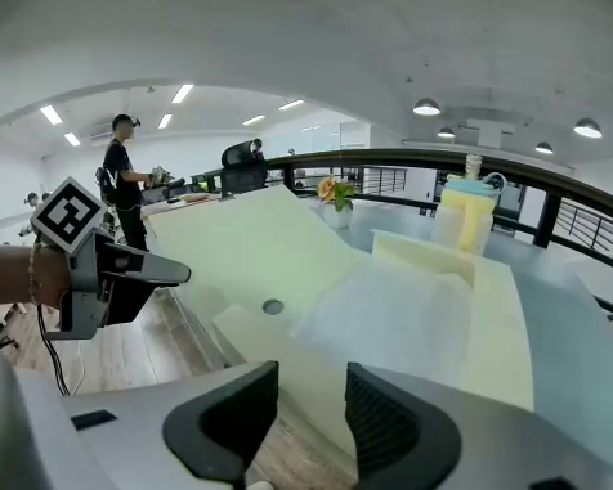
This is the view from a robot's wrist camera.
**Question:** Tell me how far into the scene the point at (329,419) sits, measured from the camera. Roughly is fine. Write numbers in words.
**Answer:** Nine centimetres.

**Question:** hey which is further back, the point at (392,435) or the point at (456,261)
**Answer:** The point at (456,261).

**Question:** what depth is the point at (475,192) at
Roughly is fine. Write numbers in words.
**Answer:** Twenty-eight centimetres.

